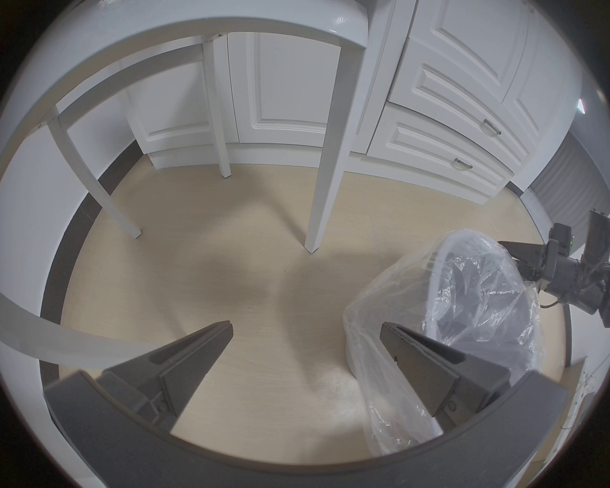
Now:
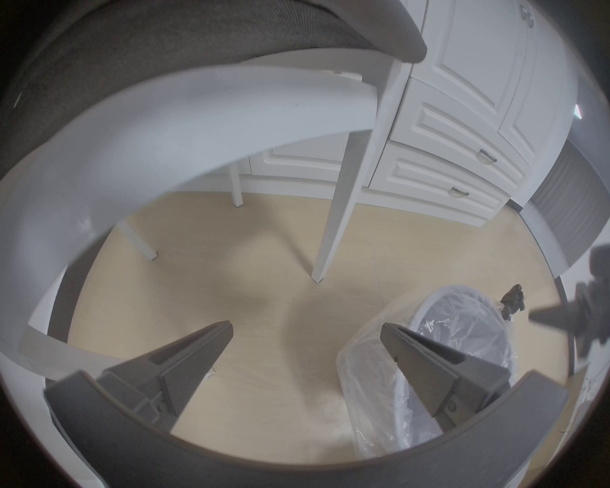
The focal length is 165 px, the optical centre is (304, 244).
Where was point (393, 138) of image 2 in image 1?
[391, 100]
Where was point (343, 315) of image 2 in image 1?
[341, 288]
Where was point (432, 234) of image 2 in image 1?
[434, 207]
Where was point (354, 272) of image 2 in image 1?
[352, 242]
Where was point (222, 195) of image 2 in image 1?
[210, 168]
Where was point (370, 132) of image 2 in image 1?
[363, 54]
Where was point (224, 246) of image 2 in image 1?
[211, 218]
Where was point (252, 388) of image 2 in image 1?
[241, 370]
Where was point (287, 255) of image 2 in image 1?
[278, 224]
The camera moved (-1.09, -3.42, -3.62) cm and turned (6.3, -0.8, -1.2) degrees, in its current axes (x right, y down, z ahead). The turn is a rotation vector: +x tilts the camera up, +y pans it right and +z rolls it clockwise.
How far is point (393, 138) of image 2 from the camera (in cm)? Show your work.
Same point in image 1: (391, 100)
Lens distortion: too large to triangulate
Depth by eye: about 38.1 cm
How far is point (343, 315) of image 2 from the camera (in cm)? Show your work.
Same point in image 1: (341, 288)
Lens distortion: small
With the camera's turn undone = (341, 288) rotated by (-6.3, 0.8, 1.2) degrees = (344, 309)
Parallax in y = 309 - 315 = -6 px, too small to triangulate
Depth by eye: about 36.4 cm
